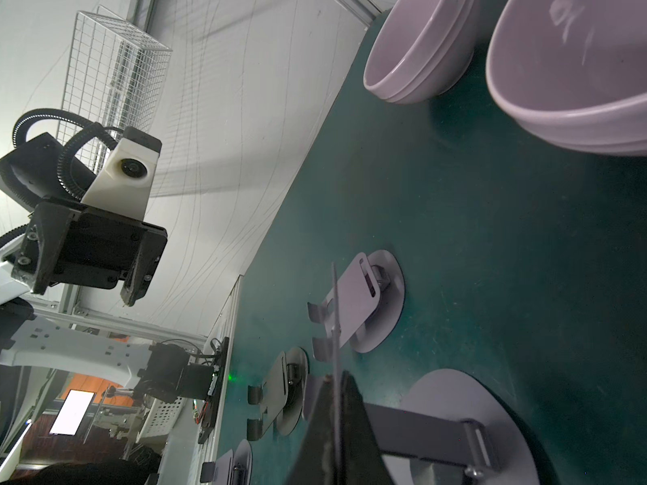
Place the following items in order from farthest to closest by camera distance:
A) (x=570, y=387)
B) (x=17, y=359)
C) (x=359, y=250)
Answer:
(x=17, y=359) > (x=359, y=250) > (x=570, y=387)

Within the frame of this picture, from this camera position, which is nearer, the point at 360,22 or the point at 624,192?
the point at 624,192

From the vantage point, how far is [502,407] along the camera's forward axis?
0.131 meters

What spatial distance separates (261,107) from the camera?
24.77 inches

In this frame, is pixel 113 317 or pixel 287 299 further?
pixel 113 317

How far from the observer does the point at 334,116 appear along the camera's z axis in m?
0.593

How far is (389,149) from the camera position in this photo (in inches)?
12.73

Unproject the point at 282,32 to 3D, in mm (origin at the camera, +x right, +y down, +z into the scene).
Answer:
(-85, -410, 564)

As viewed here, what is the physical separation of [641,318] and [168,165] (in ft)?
2.547

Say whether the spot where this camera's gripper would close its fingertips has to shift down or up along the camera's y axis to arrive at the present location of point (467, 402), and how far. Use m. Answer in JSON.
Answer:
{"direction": "down", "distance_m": 0.032}

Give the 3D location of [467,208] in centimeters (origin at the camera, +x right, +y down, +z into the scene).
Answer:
(10.4, -2.3, 19.2)

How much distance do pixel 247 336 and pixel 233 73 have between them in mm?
519

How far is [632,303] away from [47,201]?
14.22 inches

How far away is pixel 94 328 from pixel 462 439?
3.327ft

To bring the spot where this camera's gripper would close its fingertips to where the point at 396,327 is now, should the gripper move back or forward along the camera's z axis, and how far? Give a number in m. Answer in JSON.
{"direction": "forward", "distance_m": 0.115}

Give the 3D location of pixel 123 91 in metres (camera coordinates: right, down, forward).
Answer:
(-0.405, -0.286, 0.562)

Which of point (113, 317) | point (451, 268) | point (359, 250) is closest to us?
point (451, 268)

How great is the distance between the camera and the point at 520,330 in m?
0.136

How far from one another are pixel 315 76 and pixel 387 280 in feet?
1.777

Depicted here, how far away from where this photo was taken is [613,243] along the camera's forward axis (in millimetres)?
116

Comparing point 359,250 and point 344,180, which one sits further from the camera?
point 344,180

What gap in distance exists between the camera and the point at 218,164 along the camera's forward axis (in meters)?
0.681

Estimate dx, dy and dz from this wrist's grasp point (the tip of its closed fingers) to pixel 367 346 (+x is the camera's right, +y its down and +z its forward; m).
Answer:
(0.034, 0.033, 0.134)

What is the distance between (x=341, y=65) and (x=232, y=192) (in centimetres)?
39.3

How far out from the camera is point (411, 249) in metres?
0.227

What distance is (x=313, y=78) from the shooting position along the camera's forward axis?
2.010ft

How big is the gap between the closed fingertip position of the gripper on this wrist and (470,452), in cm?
7.4
